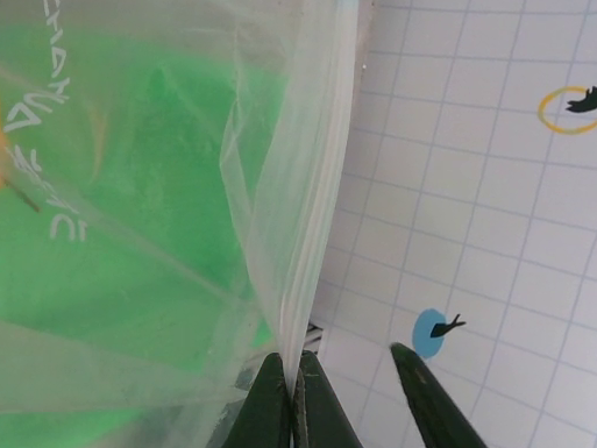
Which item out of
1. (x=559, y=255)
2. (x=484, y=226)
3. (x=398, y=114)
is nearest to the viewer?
(x=559, y=255)

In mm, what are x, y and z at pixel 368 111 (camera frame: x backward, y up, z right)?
(-795, 196, 121)

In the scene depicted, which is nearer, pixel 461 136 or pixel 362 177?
pixel 461 136

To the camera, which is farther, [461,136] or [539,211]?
[461,136]

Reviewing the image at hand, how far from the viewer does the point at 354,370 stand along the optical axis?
2.681 ft

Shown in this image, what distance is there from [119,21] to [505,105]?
0.569m

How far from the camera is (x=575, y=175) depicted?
0.647m

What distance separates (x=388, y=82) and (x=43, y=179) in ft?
1.997

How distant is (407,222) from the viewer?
76.3cm

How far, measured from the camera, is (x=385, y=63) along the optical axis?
0.780m

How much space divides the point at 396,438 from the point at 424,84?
0.595 metres

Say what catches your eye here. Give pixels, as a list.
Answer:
- zipper (322, 170)

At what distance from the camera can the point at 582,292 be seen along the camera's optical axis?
0.644 m

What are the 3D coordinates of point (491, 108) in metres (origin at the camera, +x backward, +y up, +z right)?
(-0.700, 0.176, 0.295)

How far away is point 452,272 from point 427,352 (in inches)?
5.41

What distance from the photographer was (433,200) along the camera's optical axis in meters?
0.742

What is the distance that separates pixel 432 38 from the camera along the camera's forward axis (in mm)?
742

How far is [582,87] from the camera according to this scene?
642 millimetres
